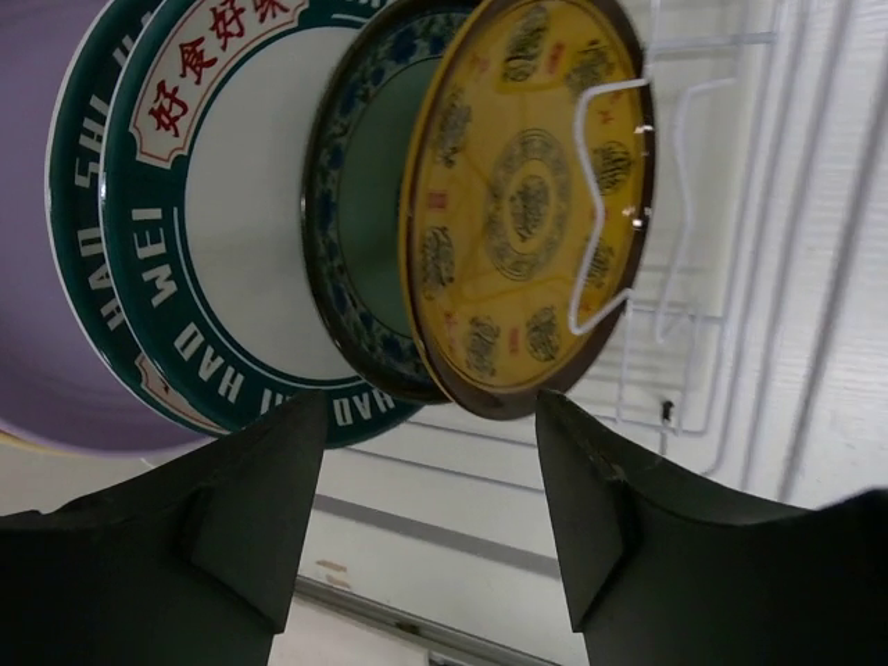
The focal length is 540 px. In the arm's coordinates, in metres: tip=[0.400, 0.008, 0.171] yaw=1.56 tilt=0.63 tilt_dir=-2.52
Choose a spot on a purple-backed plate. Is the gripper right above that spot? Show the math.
Purple-backed plate: at (63, 401)
Going straight down, the gripper lands at: (488, 335)
Gap right in the picture ~ -0.148 m
Gap up in the picture ~ -0.027 m
Picture right, in the arm's axes = (cos(yaw), sin(yaw)) = (cos(1.56), sin(1.56)) = (0.011, 1.000)
Picture up, in the arm's axes = (-sin(yaw), cos(yaw)) = (-1.000, 0.011)
Move = gap right * picture right + gap up * picture up = -0.148 * (0.011, 1.000) + (-0.027) * (-1.000, 0.011) = (0.025, -0.148) m
Target = tip + move = (0.400, 0.008) + (0.025, -0.148) = (0.425, -0.140) m
Distance to move = sqrt(0.025**2 + (-0.148)**2) = 0.150 m
Lined up (within 0.02 m)? 0.150 >= 0.02, so no
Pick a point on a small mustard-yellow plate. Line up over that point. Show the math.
Small mustard-yellow plate: at (497, 211)
Going straight down, the gripper lands at: (488, 335)
Gap right in the picture ~ -0.001 m
Gap up in the picture ~ 0.042 m
Picture right, in the arm's axes = (cos(yaw), sin(yaw)) = (cos(1.56), sin(1.56)) = (0.011, 1.000)
Picture up, in the arm's axes = (-sin(yaw), cos(yaw)) = (-1.000, 0.011)
Move = gap right * picture right + gap up * picture up = -0.001 * (0.011, 1.000) + 0.042 * (-1.000, 0.011) = (-0.042, -0.001) m
Target = tip + move = (0.400, 0.008) + (-0.042, -0.001) = (0.358, 0.007) m
Distance to move = sqrt((-0.042)**2 + (-0.001)**2) = 0.042 m
Lined up already (within 0.02 m)? 0.042 >= 0.02, so no
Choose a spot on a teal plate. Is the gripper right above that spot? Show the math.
Teal plate: at (365, 121)
Going straight down, the gripper lands at: (488, 335)
Gap right in the picture ~ -0.041 m
Gap up in the picture ~ 0.072 m
Picture right, in the arm's axes = (cos(yaw), sin(yaw)) = (cos(1.56), sin(1.56)) = (0.011, 1.000)
Picture up, in the arm's axes = (-sin(yaw), cos(yaw)) = (-1.000, 0.011)
Move = gap right * picture right + gap up * picture up = -0.041 * (0.011, 1.000) + 0.072 * (-1.000, 0.011) = (-0.072, -0.040) m
Target = tip + move = (0.400, 0.008) + (-0.072, -0.040) = (0.328, -0.032) m
Distance to move = sqrt((-0.072)**2 + (-0.040)**2) = 0.082 m
Lined up (within 0.02 m)? 0.082 >= 0.02, so no
